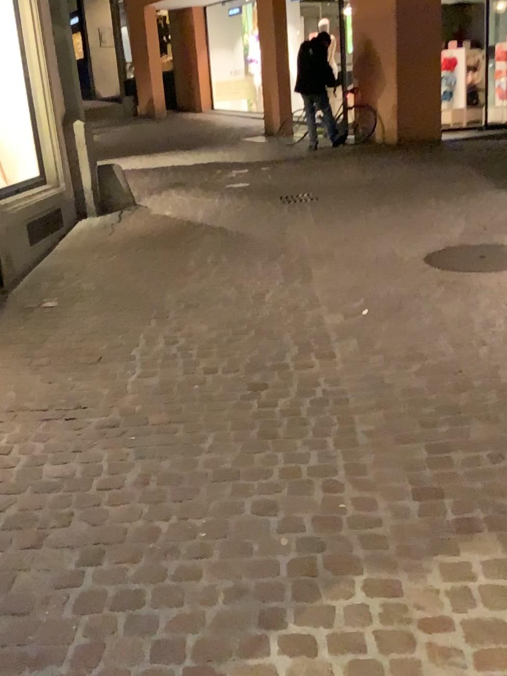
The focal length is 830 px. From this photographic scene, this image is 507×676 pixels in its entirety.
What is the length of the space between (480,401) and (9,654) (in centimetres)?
201

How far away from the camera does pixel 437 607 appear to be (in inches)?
82.3

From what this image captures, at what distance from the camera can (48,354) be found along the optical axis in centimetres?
413

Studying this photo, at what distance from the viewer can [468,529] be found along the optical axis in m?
2.41

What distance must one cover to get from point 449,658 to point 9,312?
3.65 metres

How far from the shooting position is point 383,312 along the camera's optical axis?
4432mm

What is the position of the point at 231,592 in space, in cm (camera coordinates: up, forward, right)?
(-69, 221, -6)

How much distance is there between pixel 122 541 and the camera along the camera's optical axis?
8.14ft

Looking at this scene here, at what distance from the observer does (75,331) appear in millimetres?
4460

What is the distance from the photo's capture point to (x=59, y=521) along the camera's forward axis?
2614 millimetres

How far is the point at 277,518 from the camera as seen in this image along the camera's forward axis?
256 centimetres

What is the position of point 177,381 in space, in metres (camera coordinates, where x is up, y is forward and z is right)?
(-0.20, 3.69, -0.34)

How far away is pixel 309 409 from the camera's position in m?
3.32

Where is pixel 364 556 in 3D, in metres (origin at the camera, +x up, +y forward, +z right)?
(-0.62, 2.33, 0.31)
